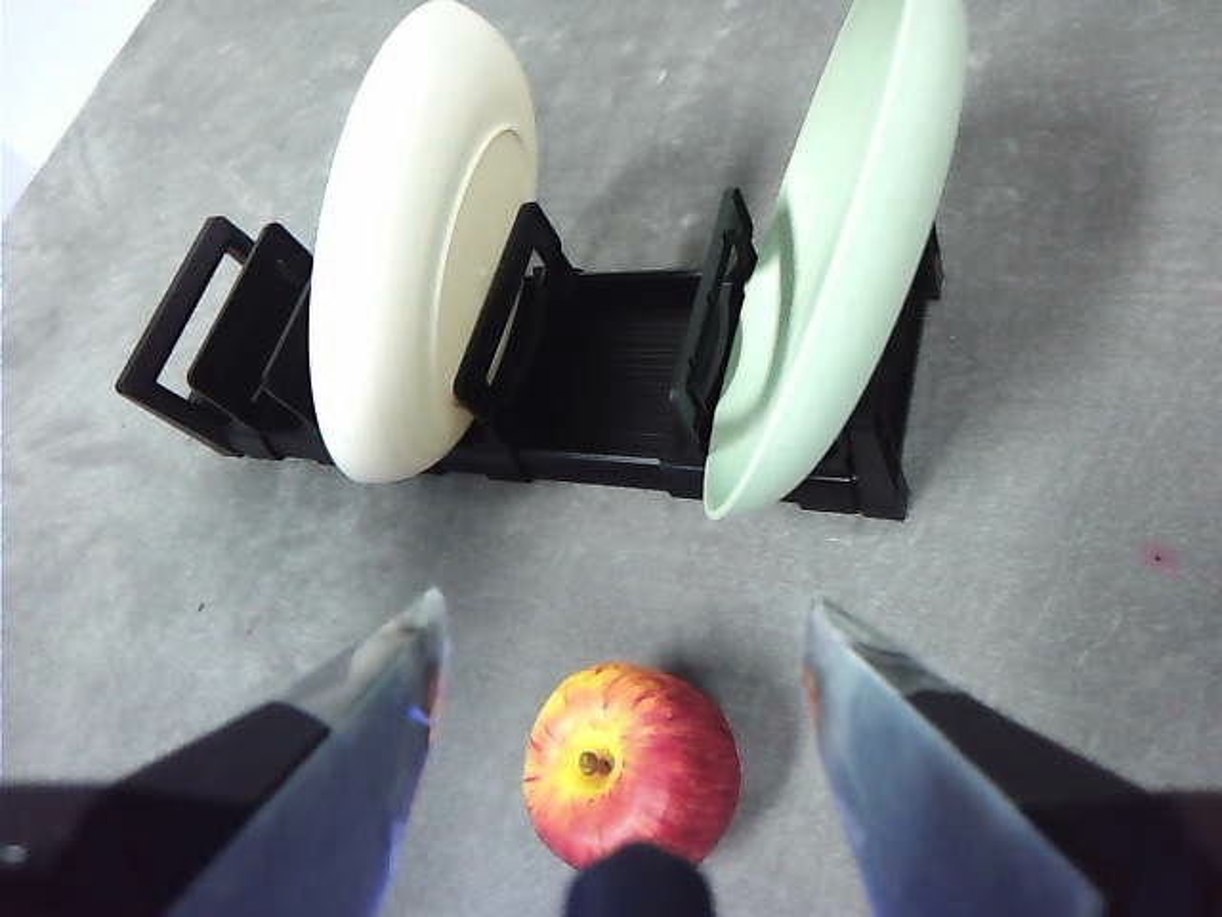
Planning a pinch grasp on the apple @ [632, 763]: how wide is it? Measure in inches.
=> 3 inches.
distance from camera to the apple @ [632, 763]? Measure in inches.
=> 11 inches.
